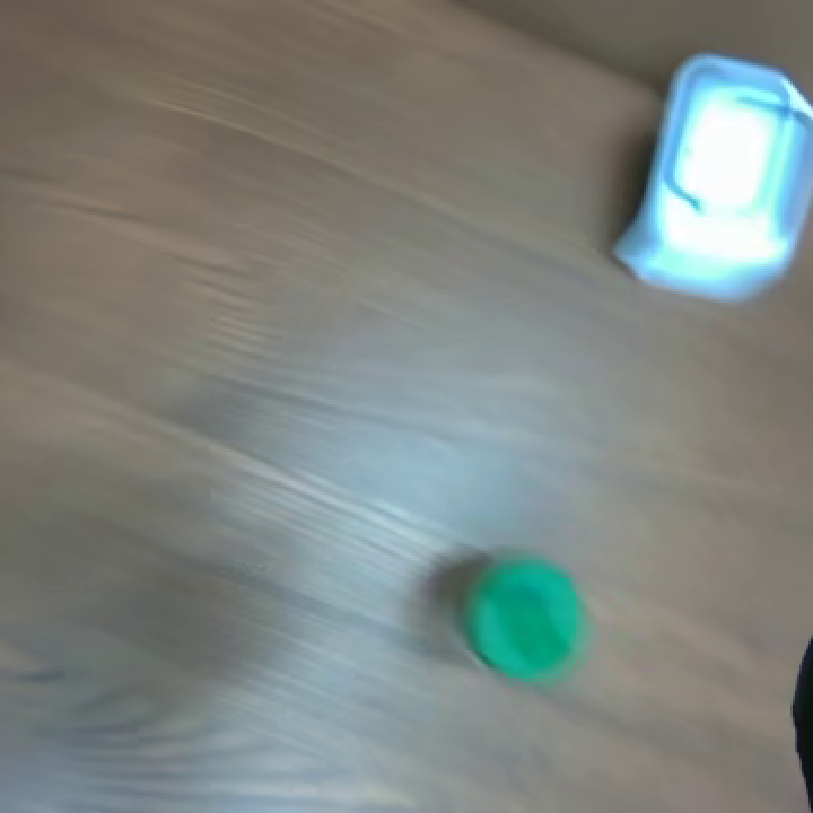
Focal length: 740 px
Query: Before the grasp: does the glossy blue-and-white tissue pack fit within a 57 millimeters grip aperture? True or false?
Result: False
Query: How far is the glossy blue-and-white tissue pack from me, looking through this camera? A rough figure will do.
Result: 483 millimeters
